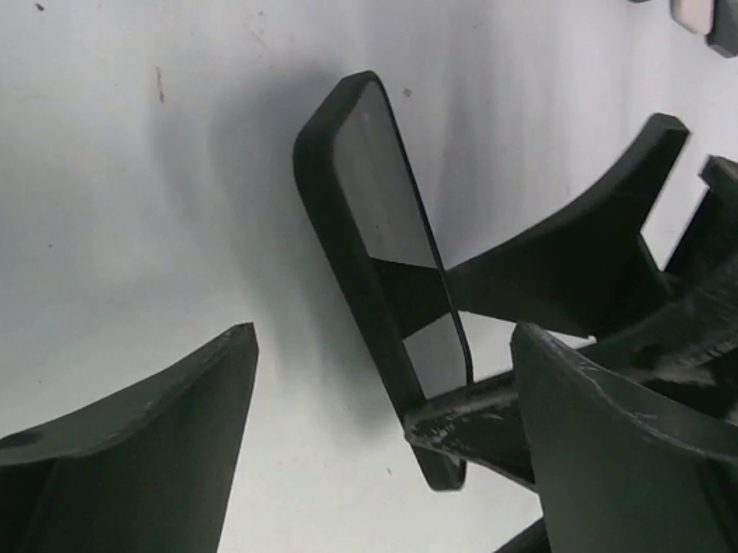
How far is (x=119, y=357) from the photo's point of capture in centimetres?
16.5

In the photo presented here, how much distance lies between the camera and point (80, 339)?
15.7cm

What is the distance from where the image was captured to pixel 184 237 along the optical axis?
0.17 metres

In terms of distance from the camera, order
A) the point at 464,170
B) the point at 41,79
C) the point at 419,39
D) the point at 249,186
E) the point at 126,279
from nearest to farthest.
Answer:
the point at 41,79
the point at 126,279
the point at 249,186
the point at 419,39
the point at 464,170

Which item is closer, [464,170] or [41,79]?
[41,79]

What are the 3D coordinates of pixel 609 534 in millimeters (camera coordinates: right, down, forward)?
(37, 40, 84)

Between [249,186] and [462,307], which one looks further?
[462,307]

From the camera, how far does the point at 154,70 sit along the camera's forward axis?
16.1 centimetres

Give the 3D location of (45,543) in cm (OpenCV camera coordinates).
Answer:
(-3.6, 3.0, 6.3)

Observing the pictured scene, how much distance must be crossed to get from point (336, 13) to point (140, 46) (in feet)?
0.25

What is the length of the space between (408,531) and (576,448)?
18.9 cm

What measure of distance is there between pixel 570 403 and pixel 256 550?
0.501 feet

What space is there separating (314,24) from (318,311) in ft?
0.35

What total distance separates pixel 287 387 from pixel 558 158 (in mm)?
209

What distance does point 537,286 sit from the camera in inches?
9.29

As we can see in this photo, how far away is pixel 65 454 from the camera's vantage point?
0.07 meters

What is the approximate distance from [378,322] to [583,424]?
0.248 feet

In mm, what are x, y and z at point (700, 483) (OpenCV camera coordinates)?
(36, 23, 59)

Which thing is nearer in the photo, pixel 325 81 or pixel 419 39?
pixel 325 81

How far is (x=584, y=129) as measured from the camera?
1.086 ft

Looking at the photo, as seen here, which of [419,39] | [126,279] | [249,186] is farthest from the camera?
[419,39]

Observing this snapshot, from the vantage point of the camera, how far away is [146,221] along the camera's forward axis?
0.541 feet

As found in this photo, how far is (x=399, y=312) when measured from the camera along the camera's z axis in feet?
0.56
